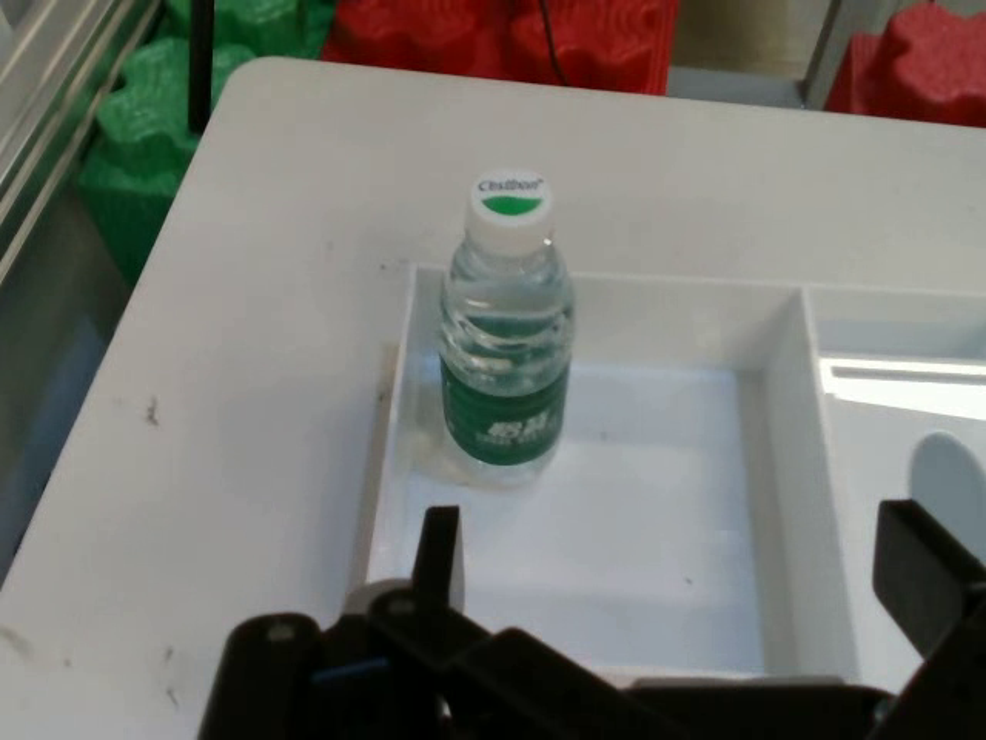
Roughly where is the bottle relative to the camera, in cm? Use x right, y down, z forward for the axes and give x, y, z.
(0.6, -2.6, 36.8)
